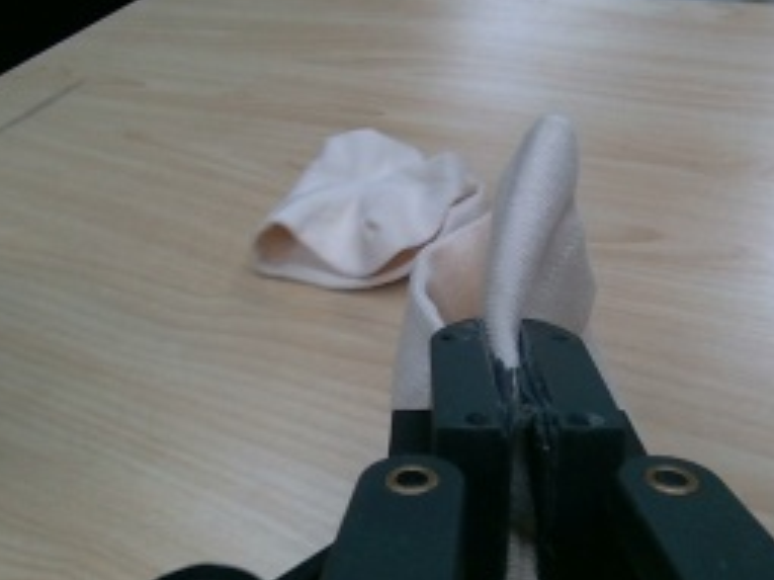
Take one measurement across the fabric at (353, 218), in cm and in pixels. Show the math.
Real span ≈ 8.3 cm
Edge pixels: (279, 278), (428, 158)
Span in the image = √((428 - 279)² + (278 - 158)²) = 191 px
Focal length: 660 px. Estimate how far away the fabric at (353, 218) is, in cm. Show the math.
Distance from the camera = focal length · real span / span in the image = 660 · 8.3 / 191 = 28.7 cm
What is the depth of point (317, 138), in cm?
35.5
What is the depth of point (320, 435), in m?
0.22
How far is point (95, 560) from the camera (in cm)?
19.7
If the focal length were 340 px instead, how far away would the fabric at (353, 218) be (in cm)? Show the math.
Distance from the camera = focal length · real span / span in the image = 340 · 8.3 / 191 = 14.8 cm
